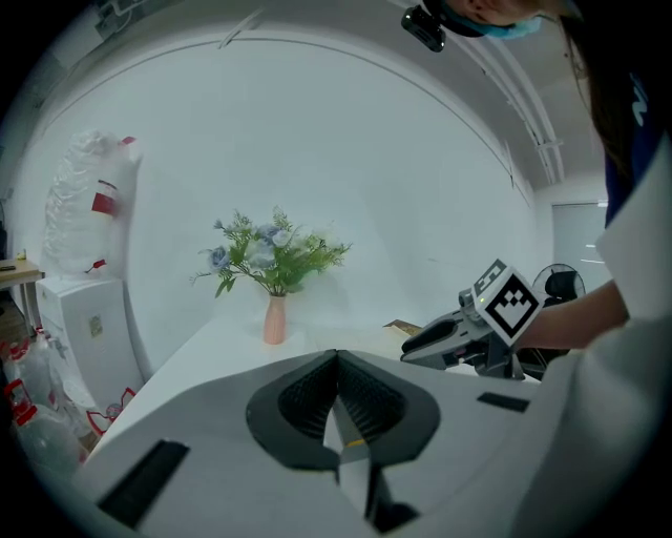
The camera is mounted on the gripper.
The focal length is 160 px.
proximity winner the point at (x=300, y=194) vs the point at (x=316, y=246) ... point at (x=316, y=246)
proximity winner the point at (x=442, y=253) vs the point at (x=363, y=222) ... point at (x=363, y=222)
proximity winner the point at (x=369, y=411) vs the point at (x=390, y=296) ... point at (x=369, y=411)
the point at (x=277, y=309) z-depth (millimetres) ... 383
